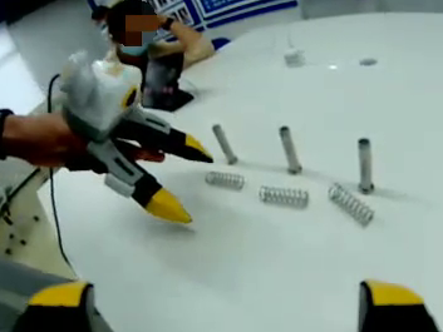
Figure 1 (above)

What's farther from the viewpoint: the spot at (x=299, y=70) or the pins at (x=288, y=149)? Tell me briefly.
The spot at (x=299, y=70), it's more distant.

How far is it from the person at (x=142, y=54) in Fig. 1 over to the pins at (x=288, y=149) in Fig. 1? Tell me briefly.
Around 89.1 cm, point to point.

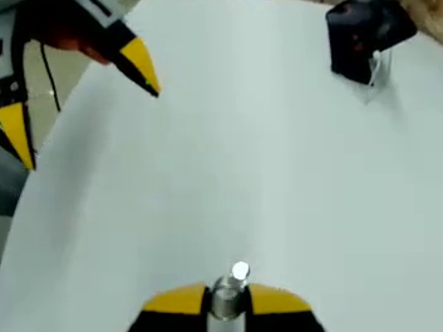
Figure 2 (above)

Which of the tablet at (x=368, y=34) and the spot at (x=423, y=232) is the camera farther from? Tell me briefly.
It would be the tablet at (x=368, y=34).

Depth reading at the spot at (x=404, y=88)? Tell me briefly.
About 34.5 cm from the camera.

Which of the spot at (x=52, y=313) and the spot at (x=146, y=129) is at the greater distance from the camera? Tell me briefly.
That's the spot at (x=146, y=129).

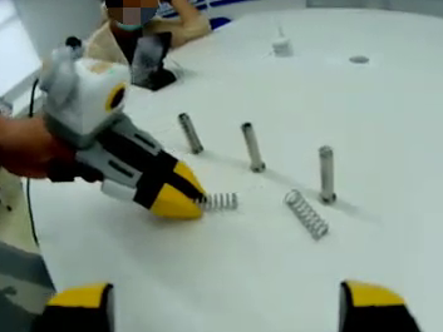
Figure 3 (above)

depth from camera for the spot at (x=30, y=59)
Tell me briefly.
I'd say 315.7 cm.

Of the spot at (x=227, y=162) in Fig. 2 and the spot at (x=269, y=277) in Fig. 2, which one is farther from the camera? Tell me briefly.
That would be the spot at (x=227, y=162) in Fig. 2.

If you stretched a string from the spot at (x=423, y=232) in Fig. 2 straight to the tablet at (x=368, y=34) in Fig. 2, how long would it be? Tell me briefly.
About 28.7 cm.

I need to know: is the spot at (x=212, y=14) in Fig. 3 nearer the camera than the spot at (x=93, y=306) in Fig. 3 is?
nope

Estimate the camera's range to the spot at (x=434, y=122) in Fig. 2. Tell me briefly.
Around 30.9 cm.

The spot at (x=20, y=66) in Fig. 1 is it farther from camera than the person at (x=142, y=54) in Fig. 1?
yep

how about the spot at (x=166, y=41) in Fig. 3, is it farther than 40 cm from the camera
yep

